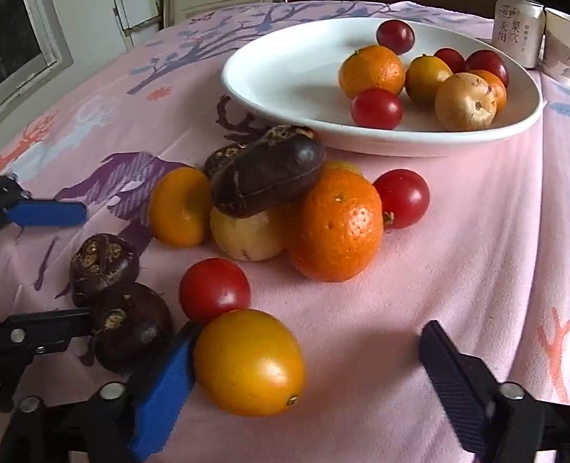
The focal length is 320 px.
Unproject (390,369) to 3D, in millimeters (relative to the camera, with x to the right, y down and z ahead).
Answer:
(39, 52, 109)

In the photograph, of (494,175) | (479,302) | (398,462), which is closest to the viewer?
(398,462)

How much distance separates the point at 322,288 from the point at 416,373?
54 millimetres

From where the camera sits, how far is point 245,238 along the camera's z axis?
5.49 inches

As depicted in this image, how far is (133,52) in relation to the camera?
477 millimetres

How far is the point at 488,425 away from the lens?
56 mm

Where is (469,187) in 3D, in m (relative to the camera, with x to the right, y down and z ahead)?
(0.106, -0.026, 0.163)

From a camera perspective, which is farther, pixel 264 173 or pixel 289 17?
pixel 289 17

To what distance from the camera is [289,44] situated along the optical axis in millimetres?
293

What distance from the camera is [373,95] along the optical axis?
17.8cm

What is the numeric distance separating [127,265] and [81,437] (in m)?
0.102

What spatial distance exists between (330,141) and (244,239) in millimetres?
72

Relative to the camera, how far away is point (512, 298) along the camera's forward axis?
11.4cm

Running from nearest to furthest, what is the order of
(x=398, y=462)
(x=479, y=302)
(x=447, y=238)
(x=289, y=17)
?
(x=398, y=462) → (x=479, y=302) → (x=447, y=238) → (x=289, y=17)

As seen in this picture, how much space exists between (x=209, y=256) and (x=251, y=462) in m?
0.100

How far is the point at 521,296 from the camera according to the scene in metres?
0.114

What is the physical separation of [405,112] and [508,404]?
0.660ft

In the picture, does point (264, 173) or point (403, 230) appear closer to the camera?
point (264, 173)

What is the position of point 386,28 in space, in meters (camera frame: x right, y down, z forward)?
(0.097, -0.206, 0.266)

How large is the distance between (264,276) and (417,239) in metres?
0.075

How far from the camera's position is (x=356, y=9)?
0.439 m

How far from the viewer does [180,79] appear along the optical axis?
334 millimetres

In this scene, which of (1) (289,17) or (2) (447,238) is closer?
(2) (447,238)
